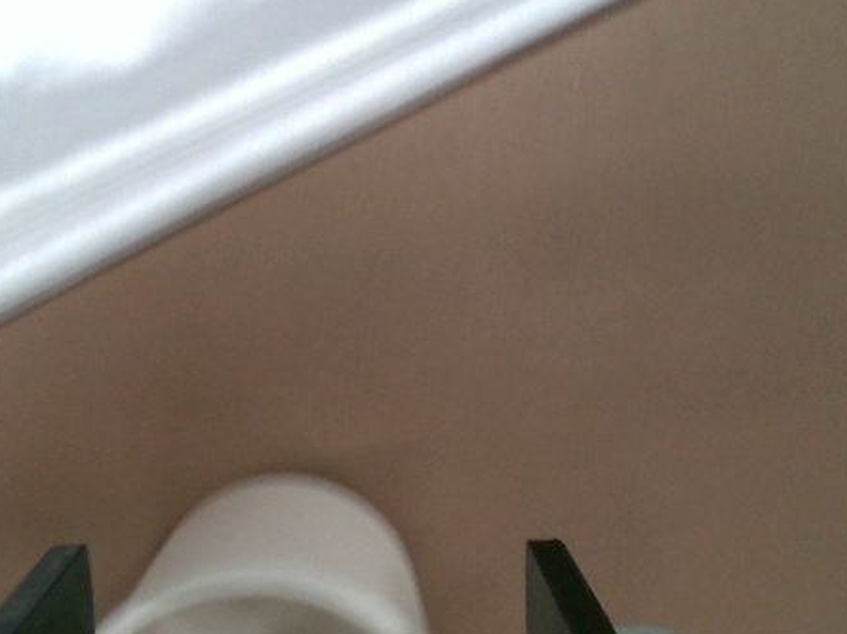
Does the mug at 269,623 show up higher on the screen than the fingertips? No.
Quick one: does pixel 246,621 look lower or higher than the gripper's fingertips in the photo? Lower.
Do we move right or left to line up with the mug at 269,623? Left.
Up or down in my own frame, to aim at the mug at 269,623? Down.
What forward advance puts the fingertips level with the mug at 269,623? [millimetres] 66 millimeters.
